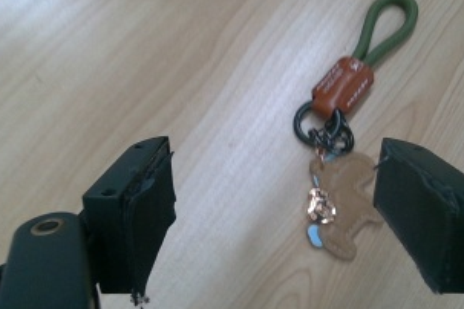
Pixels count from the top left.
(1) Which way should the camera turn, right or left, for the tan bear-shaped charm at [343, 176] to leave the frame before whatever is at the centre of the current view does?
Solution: left
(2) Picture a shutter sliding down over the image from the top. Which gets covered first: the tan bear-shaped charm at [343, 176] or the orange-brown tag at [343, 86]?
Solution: the orange-brown tag
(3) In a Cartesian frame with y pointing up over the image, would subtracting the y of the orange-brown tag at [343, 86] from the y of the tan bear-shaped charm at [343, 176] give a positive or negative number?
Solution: negative
